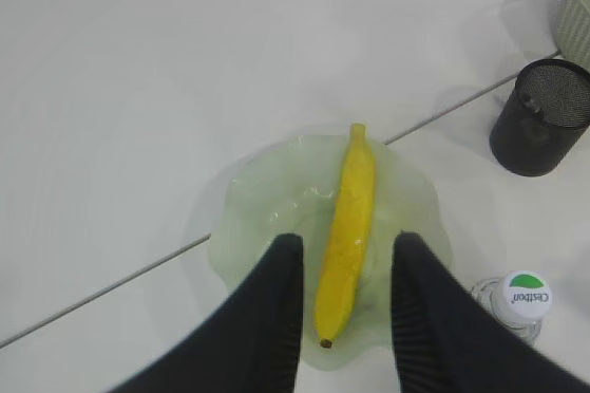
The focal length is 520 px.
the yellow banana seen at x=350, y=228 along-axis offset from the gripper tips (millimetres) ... 331
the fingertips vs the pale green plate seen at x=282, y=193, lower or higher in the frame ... lower
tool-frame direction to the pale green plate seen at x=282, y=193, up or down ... down
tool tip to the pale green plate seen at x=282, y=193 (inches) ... 17
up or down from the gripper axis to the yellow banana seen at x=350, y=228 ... down
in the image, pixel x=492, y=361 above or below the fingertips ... below
